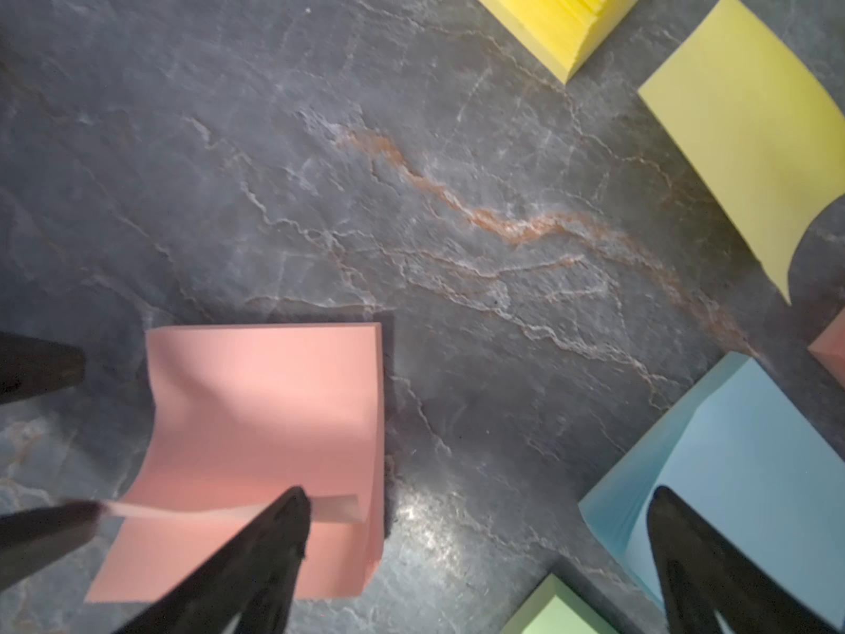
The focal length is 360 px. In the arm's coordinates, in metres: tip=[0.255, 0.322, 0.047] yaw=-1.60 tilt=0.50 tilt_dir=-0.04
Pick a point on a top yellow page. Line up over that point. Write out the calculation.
Top yellow page: at (748, 113)
Going straight down, the gripper lands at: (475, 461)
Gap right in the image ≈ 0.094 m
Gap up in the image ≈ 0.117 m
Image right, in the arm's axes = (cos(yaw), sin(yaw)) = (cos(-1.60), sin(-1.60)) = (-0.029, -1.000)
Image up, in the arm's axes = (-sin(yaw), cos(yaw)) = (1.000, -0.029)
Move = gap right * image right + gap up * image up = 0.094 * (-0.029, -1.000) + 0.117 * (1.000, -0.029) = (0.114, -0.097) m
New position = tip + move = (0.255, 0.322) + (0.114, -0.097) = (0.369, 0.225) m
Length of the move = sqrt(0.114^2 + (-0.097)^2) = 0.150 m
Lined up before the move (within 0.02 m)? 0.150 >= 0.02, so no
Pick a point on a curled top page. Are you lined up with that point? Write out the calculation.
Curled top page: at (269, 397)
Going straight down, the gripper lands at: (475, 461)
Gap right in the image ≈ -0.073 m
Gap up in the image ≈ 0.022 m
Image right, in the arm's axes = (cos(yaw), sin(yaw)) = (cos(-1.60), sin(-1.60)) = (-0.029, -1.000)
Image up, in the arm's axes = (-sin(yaw), cos(yaw)) = (1.000, -0.029)
Move = gap right * image right + gap up * image up = -0.073 * (-0.029, -1.000) + 0.022 * (1.000, -0.029) = (0.024, 0.072) m
New position = tip + move = (0.255, 0.322) + (0.024, 0.072) = (0.279, 0.394) m
Length of the move = sqrt(0.024^2 + 0.072^2) = 0.076 m
Lined up (within 0.02 m)? 0.076 >= 0.02, so no
